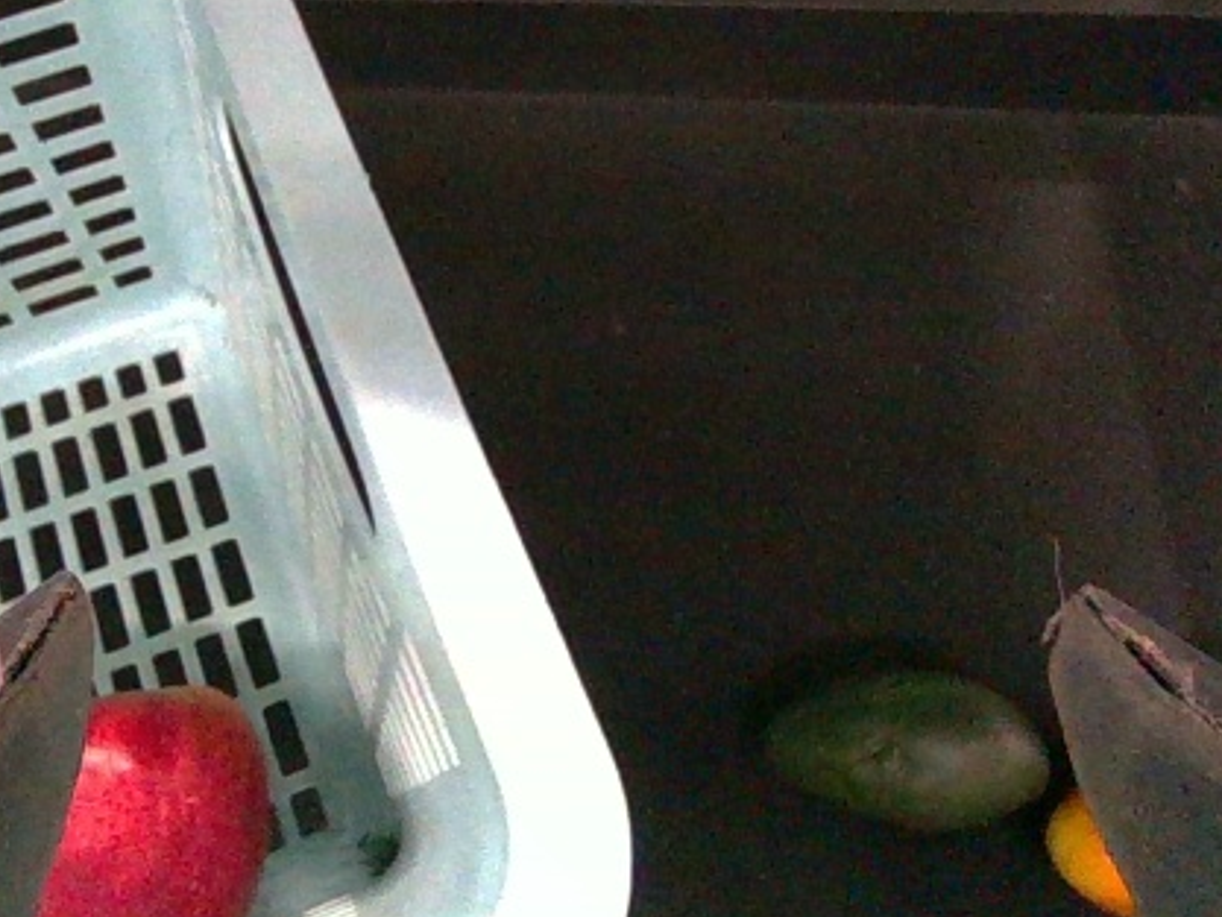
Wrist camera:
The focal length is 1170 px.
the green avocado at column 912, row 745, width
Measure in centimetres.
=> 5.8
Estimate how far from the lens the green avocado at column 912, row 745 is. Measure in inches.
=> 16.8
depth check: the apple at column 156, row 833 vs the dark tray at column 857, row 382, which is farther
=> dark tray
